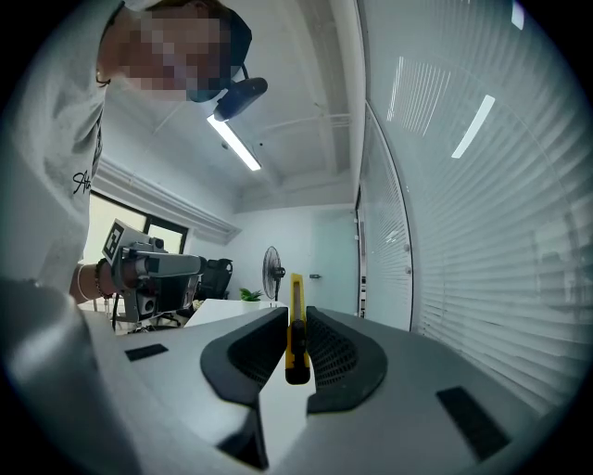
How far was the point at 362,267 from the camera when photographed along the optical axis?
2299 mm

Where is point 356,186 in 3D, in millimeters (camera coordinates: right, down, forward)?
(898, -813, 2058)

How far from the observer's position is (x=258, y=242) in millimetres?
3045

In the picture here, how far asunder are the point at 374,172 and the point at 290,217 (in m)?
2.083

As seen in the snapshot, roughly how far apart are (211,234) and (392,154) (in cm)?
352.7

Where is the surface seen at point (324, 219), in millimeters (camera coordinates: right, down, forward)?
(501, -375, 2749)

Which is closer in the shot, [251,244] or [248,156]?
[248,156]

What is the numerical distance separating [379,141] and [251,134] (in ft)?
7.494

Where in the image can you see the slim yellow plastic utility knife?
(295,320)

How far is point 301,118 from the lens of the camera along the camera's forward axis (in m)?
1.873

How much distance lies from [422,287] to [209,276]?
274.3 cm

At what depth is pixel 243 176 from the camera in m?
3.147

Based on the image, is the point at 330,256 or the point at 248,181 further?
the point at 248,181

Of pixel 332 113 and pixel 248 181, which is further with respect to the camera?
pixel 248 181

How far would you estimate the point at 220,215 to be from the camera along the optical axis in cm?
305.2

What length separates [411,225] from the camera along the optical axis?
20.15 inches

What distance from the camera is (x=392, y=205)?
74.6 cm

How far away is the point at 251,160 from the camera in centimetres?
211.5
